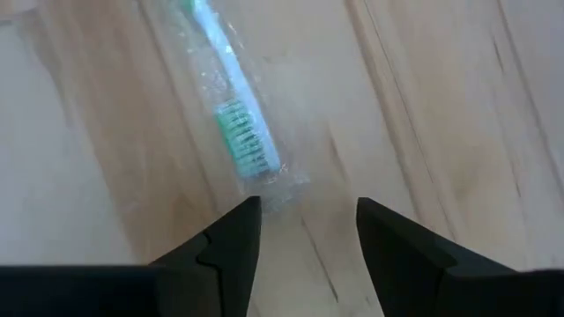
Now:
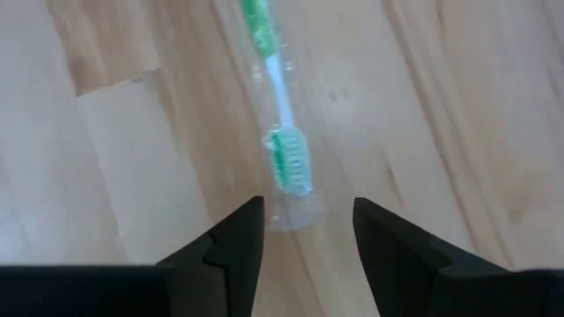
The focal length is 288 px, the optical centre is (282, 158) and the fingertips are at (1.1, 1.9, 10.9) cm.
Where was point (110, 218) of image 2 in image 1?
out of view
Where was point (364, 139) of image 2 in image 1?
[305, 110]
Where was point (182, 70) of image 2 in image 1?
[71, 14]
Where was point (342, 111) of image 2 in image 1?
[278, 76]
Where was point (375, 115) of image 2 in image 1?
[317, 83]
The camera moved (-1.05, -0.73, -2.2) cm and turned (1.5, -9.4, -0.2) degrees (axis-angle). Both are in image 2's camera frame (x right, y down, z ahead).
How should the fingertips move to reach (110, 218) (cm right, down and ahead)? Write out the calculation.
Match in image 1: out of view, so can't triangulate
Depth by eye ~ 13.7 cm
Right of the camera = (x - centre x) * depth / focal length = (110 - 282) * 13.7 / 288 = -8.2 cm
Down from the camera = (y - centre y) * depth / focal length = (218 - 158) * 13.7 / 288 = 2.9 cm
Offset = (right, down, depth) - fingertips = (-8.2, 2.9, 13.7) - (1.1, 1.9, 10.9) = (-9.3, 1.0, 2.8) cm
Between the fingers? no
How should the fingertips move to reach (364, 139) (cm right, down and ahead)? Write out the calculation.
Match in image 1: (305, 110)
Lens distortion: small
Without the rotation = (305, 110) rotated by (-1.5, 9.4, 0.2) degrees = (354, 117)
Parallax in y = 117 - 139 = -22 px
Pixels from centre = 117 - 158 = -41 px
Depth = (focal length * move down - pixels from centre * move ahead) / parallax = (288 * (-0.73) - (-41) * (-2.2)) / (-22) = (-210.24 - 90.2) / (-22) = -300.44 / (-22) = 13.7 cm
Right of the camera = (x - centre x) * depth / focal length = (364 - 282) * 13.7 / 288 = 3.9 cm
Down from the camera = (y - centre y) * depth / focal length = (139 - 158) * 13.7 / 288 = -0.9 cm
Offset = (right, down, depth) - fingertips = (3.9, -0.9, 13.7) - (1.1, 1.9, 10.9) = (2.8, -2.8, 2.8) cm
Between the fingers? no
